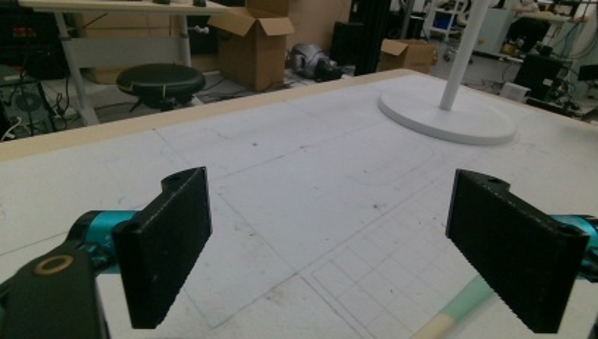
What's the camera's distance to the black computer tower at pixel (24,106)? 126.3 cm
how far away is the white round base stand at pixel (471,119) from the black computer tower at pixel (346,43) 289.9 cm
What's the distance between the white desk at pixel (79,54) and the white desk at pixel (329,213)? 180.5 cm
